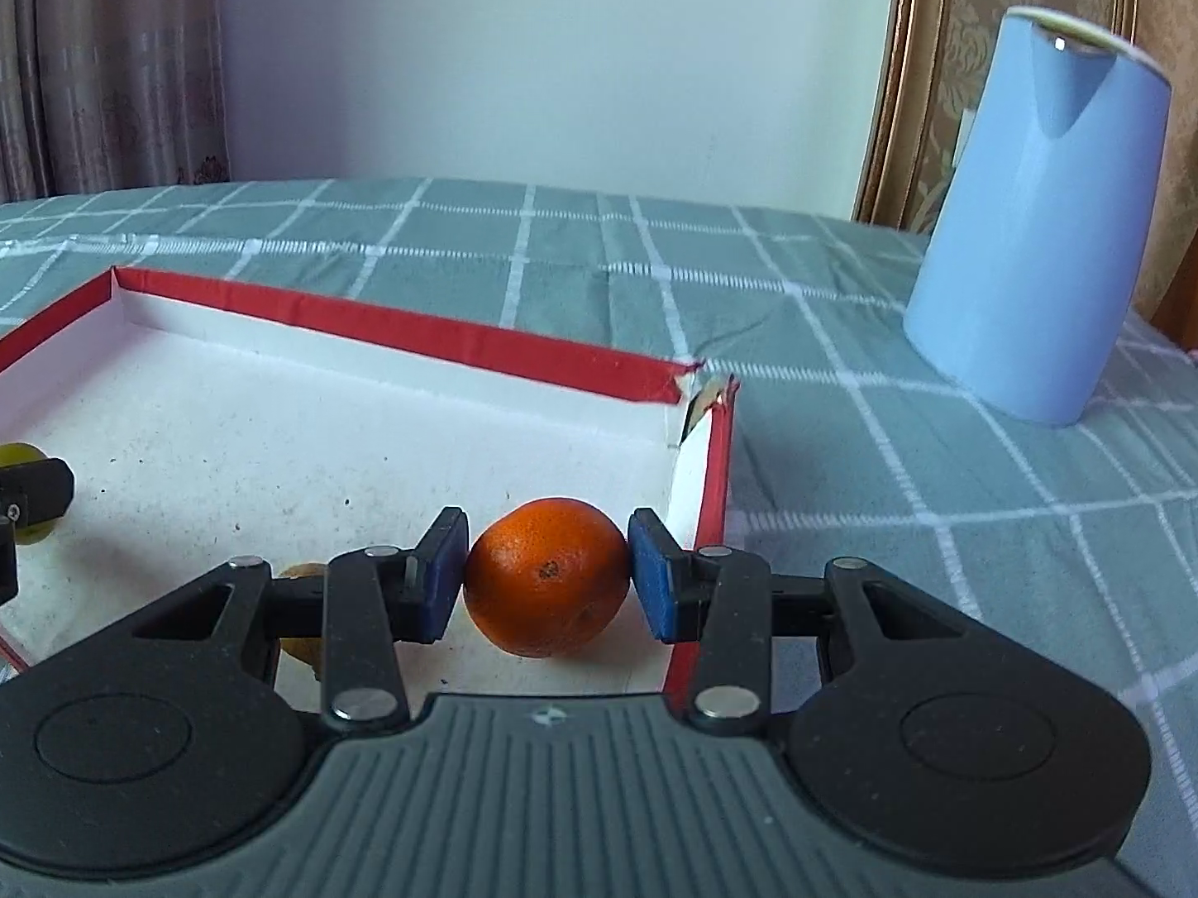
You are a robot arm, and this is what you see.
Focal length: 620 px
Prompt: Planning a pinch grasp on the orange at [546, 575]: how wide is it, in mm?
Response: 38 mm

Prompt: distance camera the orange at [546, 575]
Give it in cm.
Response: 12.2 cm

